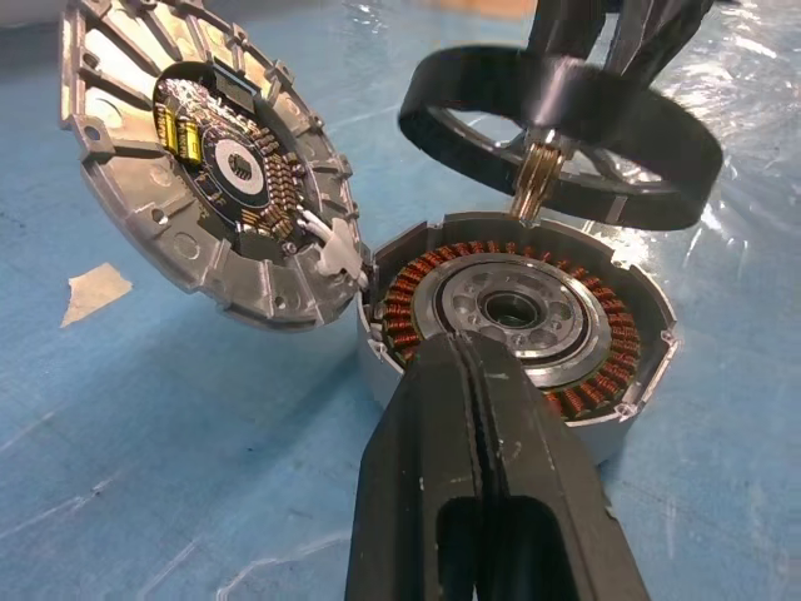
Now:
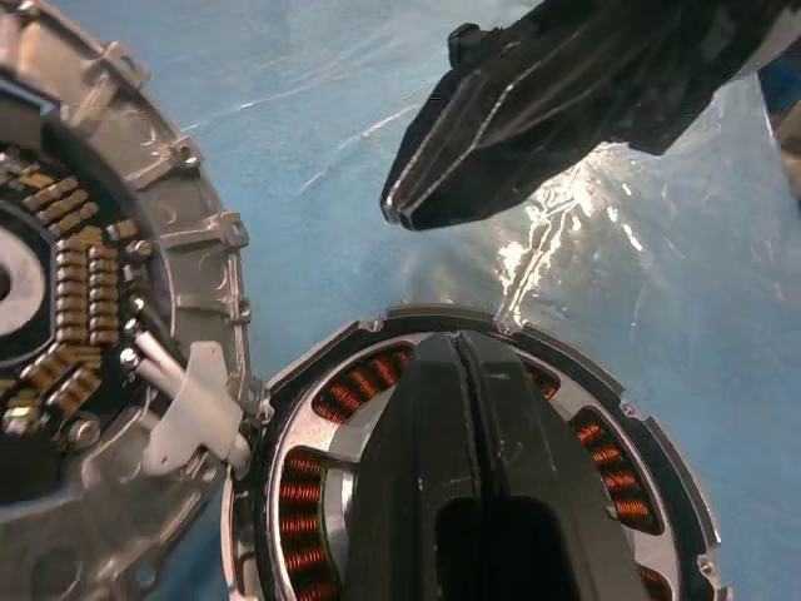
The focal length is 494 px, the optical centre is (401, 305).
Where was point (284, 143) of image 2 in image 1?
[394, 141]
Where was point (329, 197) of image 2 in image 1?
[432, 175]
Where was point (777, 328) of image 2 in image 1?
out of view
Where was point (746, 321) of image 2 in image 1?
[798, 253]
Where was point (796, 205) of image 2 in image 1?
out of view
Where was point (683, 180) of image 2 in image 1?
[747, 151]
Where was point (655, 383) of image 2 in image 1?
[704, 293]
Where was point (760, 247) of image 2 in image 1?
out of view
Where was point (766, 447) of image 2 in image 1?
out of view
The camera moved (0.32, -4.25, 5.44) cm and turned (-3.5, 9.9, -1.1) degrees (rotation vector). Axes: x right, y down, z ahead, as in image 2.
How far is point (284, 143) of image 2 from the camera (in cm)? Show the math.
Match in image 1: (394, 141)
Lens distortion: small
Corrected for the turn = (394, 141) rotated by (3.5, -9.9, 1.1) degrees = (310, 103)
Disparity in y = 103 - 143 = -40 px
Pixels from centre = 103 - 305 = -202 px
Depth = (focal length * move down - pixels from centre * move ahead) / disparity = (494 * (-4.25) - (-202) * 5.44) / (-40) = (-2099.5 - (-1098.88)) / (-40) = -1000.62 / (-40) = 25.0 cm
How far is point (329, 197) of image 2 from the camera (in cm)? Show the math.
Match in image 1: (432, 175)
Lens distortion: small
Corrected for the turn = (432, 175) rotated by (3.5, -9.9, 1.1) degrees = (349, 141)
Disparity in y = 141 - 197 = -56 px
Pixels from centre = 141 - 305 = -164 px
Depth = (focal length * move down - pixels from centre * move ahead) / disparity = (494 * (-4.25) - (-164) * 5.44) / (-56) = (-2099.5 - (-892.16)) / (-56) = -1207.34 / (-56) = 21.6 cm
